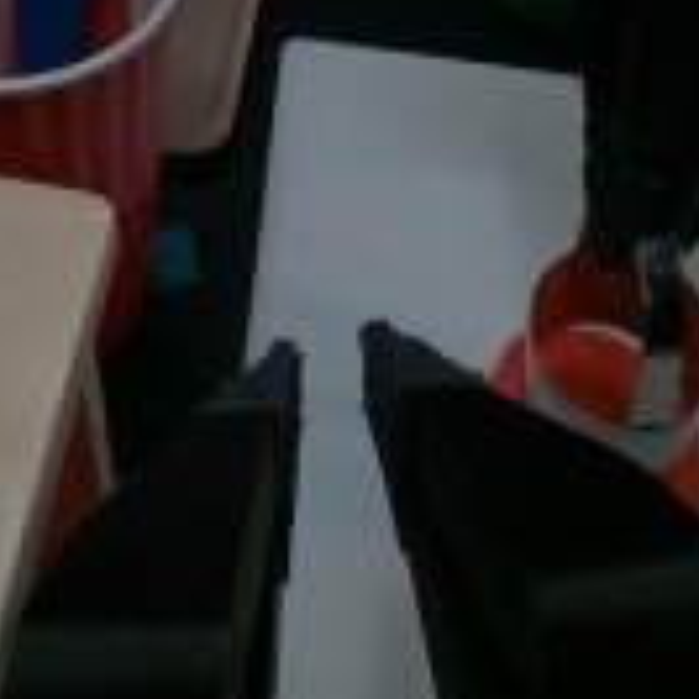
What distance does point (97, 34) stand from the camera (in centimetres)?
25.5

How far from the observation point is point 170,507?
0.296ft

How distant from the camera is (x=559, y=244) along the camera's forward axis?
321 mm

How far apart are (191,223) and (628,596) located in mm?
253

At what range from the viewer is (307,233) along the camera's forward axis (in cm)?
31.0

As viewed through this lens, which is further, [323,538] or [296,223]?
[296,223]

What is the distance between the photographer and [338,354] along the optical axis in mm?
285

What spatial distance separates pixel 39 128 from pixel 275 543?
0.403ft

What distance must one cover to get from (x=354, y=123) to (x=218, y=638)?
28.4 centimetres

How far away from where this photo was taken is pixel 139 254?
260 mm

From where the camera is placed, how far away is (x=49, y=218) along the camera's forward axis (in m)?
0.174

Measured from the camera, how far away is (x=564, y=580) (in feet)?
0.249

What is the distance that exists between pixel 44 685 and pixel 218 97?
0.924ft

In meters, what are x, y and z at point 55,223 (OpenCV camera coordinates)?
(-0.063, -0.020, 0.173)

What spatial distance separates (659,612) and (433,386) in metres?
0.047

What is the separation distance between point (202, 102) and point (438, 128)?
10.0 cm

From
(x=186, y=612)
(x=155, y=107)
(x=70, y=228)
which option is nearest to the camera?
(x=186, y=612)

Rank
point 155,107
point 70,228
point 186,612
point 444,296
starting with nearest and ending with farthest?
point 186,612 → point 70,228 → point 155,107 → point 444,296

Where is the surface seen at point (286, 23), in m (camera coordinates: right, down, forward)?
(-0.029, -0.114, 0.374)

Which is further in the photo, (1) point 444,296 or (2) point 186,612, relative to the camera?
(1) point 444,296

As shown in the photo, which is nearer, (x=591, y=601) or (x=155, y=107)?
(x=591, y=601)

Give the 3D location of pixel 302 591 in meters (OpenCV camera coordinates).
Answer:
(-0.014, 0.052, 0.244)

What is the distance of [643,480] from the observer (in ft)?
0.291
